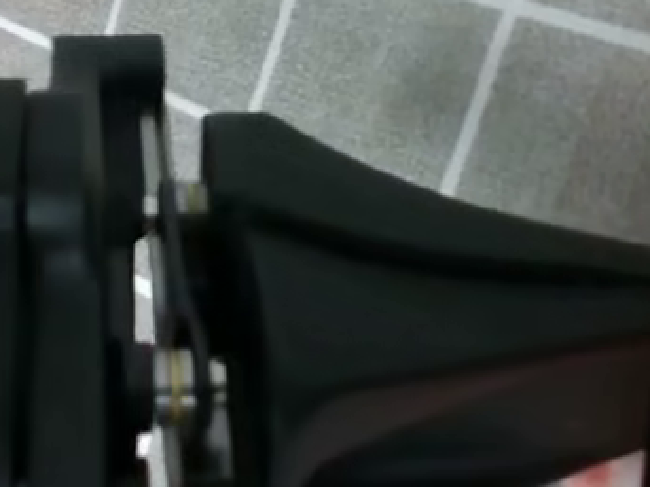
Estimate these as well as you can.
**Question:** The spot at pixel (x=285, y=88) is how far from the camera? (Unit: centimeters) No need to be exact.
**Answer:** Its depth is about 22 cm.

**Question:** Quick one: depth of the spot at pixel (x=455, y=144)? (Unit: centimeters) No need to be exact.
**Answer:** Somewhere near 20 cm.

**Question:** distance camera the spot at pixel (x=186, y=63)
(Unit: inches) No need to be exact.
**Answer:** That's 9 in.

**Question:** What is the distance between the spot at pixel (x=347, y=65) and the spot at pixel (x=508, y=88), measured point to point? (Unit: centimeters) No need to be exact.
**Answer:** Best guess: 3 cm.

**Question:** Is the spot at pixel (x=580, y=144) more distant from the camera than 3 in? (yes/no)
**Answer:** yes

